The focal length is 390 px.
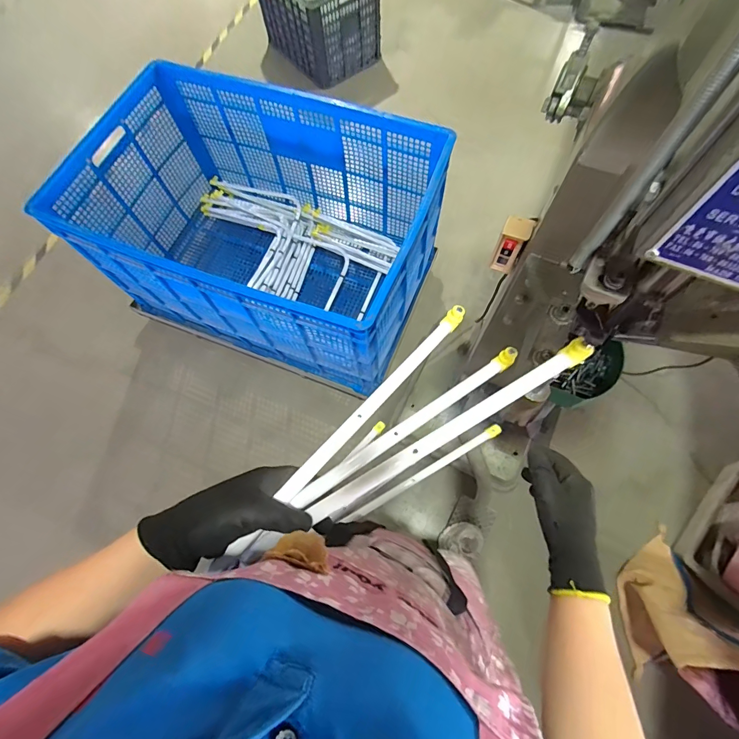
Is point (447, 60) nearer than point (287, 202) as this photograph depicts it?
No

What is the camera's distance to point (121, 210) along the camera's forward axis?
4.289 feet

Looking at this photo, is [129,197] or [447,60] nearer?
[129,197]

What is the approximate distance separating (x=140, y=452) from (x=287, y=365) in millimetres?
740

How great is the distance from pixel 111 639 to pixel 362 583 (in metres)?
0.158

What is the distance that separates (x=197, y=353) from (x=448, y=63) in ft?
6.323

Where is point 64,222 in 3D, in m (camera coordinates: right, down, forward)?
(-0.874, -0.421, 1.113)

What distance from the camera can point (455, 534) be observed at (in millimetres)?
1242

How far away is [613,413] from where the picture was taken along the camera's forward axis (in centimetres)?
141.1

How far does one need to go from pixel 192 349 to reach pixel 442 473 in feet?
3.608

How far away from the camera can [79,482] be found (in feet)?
5.601

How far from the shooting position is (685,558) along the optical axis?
126.1cm

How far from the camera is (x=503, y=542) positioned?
4.049ft

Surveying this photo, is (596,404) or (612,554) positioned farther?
(596,404)

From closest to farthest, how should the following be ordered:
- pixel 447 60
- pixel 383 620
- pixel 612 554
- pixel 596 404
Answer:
pixel 383 620
pixel 612 554
pixel 596 404
pixel 447 60

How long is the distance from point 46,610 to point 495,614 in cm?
120.8

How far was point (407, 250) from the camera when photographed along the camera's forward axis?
0.952 metres

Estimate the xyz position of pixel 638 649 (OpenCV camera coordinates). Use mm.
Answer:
(841, 875, 1211)

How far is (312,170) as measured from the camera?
1.477 metres

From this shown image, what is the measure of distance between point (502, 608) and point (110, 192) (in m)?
1.782

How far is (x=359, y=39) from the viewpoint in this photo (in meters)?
1.981

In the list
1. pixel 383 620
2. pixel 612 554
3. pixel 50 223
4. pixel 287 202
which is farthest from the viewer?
pixel 287 202

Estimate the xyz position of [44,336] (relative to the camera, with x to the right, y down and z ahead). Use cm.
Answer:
(-140.2, -14.3, 167.3)
